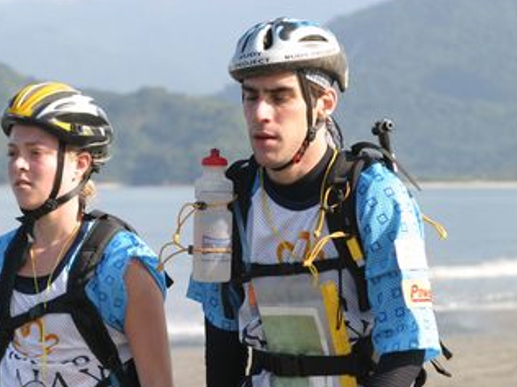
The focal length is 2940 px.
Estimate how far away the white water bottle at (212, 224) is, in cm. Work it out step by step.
Edge pixels: (214, 148), (210, 283)
Physical span ~ 36.7 cm
Apparent span = sqrt((214 - 210)**2 + (283 - 148)**2) = 135 px
Distance = focal length * physical span / apparent span = 2940 * 36.7 / 135 = 799.2 cm
